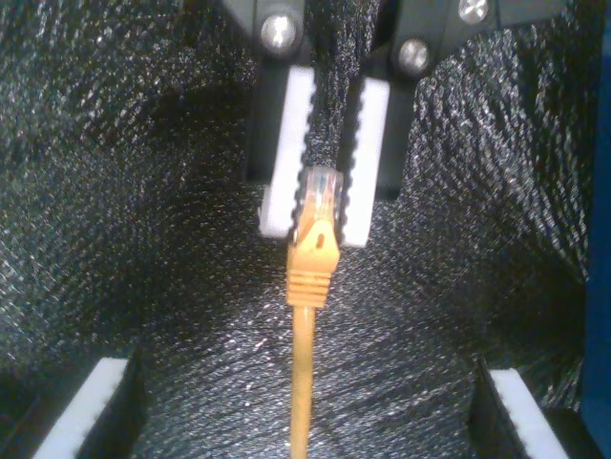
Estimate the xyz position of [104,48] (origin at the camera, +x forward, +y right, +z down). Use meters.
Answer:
(0.449, -0.159, -0.137)

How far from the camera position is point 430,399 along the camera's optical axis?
0.475 metres

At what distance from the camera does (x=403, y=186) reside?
1.560 feet

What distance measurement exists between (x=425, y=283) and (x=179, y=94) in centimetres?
24.7

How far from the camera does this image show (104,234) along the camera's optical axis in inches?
17.77

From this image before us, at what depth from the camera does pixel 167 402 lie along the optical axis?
45.1cm

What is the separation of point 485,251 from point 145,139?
288mm

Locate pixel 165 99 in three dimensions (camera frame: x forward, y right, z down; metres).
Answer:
(0.453, -0.114, -0.099)

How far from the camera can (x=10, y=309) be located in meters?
0.446

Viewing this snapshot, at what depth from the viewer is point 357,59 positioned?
1.541 feet

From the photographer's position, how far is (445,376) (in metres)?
0.478

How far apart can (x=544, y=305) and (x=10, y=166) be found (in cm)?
43.9

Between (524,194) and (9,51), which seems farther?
(524,194)

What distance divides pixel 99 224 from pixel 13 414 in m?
0.157

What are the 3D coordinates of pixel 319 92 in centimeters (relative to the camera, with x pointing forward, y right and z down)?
(46.4, 0.5, -10.8)

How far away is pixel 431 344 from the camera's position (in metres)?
0.478

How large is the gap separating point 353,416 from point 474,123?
25.6 centimetres

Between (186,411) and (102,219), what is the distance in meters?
0.162

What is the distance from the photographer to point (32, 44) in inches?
17.44
